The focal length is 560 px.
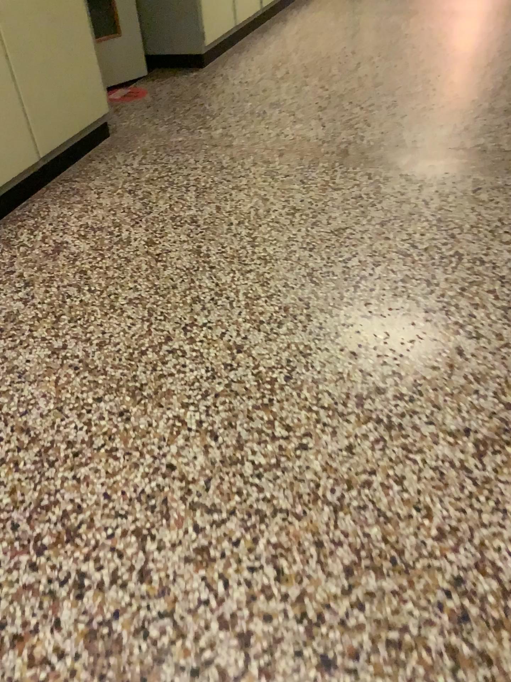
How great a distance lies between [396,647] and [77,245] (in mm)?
1853

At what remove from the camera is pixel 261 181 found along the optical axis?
8.73 ft

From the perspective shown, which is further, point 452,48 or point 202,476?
point 452,48

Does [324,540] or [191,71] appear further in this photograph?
[191,71]

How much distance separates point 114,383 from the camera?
1671 millimetres

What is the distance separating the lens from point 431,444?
142 cm

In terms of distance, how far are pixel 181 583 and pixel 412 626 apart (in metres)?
0.47

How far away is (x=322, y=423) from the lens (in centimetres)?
150

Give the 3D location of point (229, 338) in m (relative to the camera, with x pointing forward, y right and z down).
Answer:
(1.79, -0.08, 0.01)

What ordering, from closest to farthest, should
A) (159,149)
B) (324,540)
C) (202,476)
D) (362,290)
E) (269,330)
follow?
(324,540), (202,476), (269,330), (362,290), (159,149)

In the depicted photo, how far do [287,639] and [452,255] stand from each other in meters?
1.47

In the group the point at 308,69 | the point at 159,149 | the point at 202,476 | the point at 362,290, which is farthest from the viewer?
the point at 308,69

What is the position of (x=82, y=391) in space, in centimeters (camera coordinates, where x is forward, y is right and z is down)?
(165, -50, 17)

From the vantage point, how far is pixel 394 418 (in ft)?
4.90

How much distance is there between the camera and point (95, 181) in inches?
109

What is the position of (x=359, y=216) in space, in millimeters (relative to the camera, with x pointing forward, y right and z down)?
(2348, 437, -490)

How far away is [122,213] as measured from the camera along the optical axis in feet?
8.18

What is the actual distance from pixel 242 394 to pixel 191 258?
0.76 m

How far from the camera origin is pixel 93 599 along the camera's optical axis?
3.87ft

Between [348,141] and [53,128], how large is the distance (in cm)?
148

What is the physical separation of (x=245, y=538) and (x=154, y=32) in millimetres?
3872

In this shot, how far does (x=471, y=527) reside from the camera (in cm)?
123

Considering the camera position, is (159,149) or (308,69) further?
(308,69)
